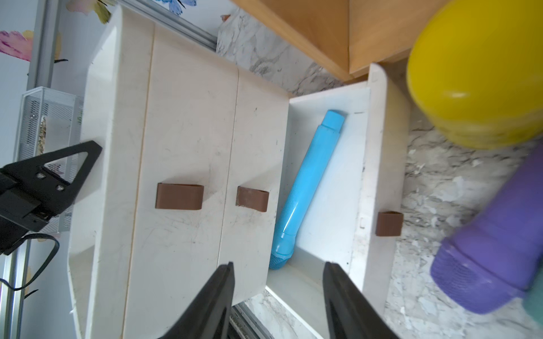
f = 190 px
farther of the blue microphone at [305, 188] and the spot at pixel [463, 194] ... blue microphone at [305, 188]
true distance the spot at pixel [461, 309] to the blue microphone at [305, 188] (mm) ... 186
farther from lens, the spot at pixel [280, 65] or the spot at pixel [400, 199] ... spot at pixel [280, 65]
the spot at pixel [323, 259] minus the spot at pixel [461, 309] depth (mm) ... 109
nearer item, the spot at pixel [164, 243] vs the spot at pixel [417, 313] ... spot at pixel [164, 243]
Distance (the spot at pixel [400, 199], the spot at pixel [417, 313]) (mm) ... 109
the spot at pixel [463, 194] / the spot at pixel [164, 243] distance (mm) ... 276
